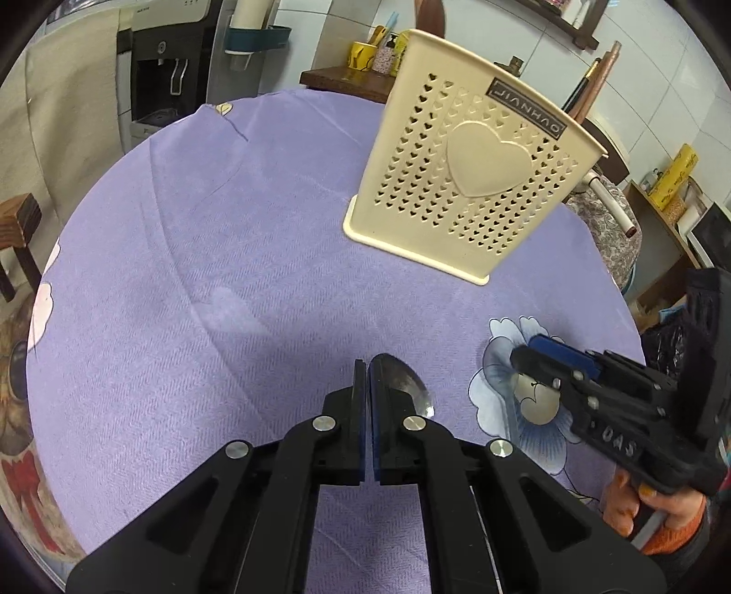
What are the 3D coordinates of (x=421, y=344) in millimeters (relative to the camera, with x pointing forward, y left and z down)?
(176, -35, 32)

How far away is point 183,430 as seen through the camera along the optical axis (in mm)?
104

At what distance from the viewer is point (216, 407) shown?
11.7 cm

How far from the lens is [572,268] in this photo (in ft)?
1.012

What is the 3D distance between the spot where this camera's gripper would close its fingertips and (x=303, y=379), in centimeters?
3.5

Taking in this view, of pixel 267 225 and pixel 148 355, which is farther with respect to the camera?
pixel 267 225

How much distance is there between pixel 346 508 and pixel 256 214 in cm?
20.1

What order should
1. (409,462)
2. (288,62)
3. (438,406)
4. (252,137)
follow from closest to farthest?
(409,462) < (438,406) < (252,137) < (288,62)

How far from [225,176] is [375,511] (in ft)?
0.882

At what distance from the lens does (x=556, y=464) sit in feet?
0.479

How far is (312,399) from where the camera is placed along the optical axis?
0.446 feet

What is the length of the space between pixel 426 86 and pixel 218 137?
0.238 m

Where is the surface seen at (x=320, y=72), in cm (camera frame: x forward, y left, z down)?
(58.0, 12.3, -60.3)

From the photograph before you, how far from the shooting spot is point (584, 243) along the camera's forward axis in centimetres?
36.9

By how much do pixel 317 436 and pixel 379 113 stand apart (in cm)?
48.0

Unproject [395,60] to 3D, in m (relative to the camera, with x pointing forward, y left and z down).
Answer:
(0.704, -0.101, -0.797)

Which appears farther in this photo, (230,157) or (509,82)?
(230,157)

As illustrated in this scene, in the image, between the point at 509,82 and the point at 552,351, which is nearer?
the point at 509,82

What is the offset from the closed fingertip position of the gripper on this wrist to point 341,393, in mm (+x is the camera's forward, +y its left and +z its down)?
(-32, 8, 1)

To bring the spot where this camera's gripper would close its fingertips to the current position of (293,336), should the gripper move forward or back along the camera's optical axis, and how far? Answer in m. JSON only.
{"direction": "forward", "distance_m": 0.022}

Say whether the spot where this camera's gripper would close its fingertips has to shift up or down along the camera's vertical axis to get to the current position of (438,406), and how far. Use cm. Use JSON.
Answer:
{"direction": "down", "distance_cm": 3.2}

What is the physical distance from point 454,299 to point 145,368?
213mm

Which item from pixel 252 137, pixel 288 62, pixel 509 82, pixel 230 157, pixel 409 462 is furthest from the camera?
pixel 288 62

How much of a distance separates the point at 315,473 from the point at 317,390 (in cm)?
7.6

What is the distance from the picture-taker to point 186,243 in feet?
0.533

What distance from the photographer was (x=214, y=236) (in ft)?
0.569

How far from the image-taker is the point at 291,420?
12.6cm
